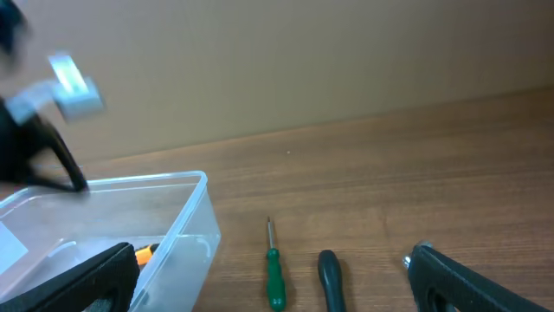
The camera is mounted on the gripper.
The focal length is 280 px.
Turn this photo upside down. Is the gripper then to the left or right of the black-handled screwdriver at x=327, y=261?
right
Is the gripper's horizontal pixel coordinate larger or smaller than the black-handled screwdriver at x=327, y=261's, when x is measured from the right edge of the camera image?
larger
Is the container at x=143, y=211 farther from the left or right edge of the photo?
right
